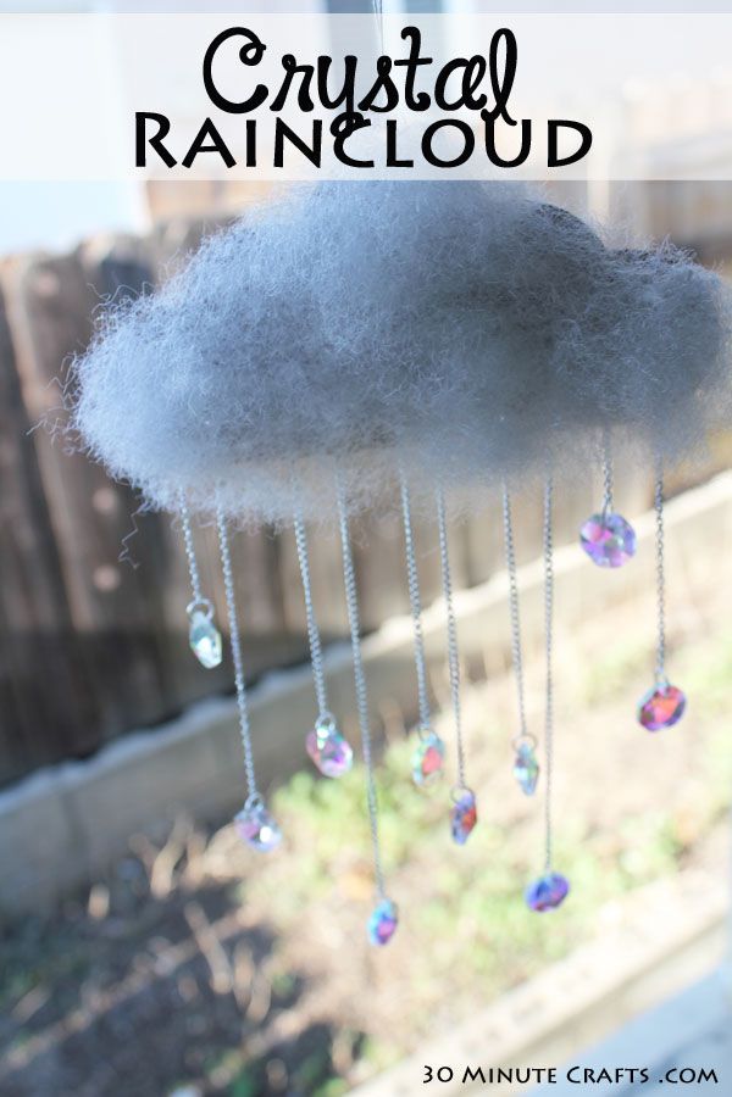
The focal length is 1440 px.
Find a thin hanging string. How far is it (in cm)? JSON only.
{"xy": [359, 689], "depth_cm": 38.6}
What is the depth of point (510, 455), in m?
0.325
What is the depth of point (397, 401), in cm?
31.9
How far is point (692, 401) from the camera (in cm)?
32.7
